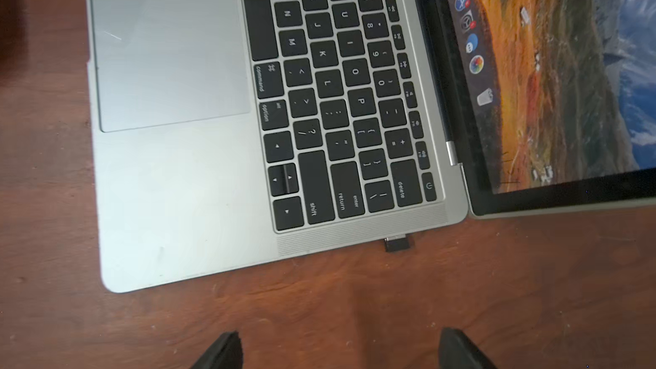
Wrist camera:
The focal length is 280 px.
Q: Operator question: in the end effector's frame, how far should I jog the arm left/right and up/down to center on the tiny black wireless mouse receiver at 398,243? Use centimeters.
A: Right: 3.7 centimeters; down: 2.4 centimeters
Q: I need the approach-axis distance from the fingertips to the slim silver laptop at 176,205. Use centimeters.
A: About 7.8 centimeters
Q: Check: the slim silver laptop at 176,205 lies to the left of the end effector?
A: Yes
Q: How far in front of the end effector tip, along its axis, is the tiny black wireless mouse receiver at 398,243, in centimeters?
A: About 8.1 centimeters
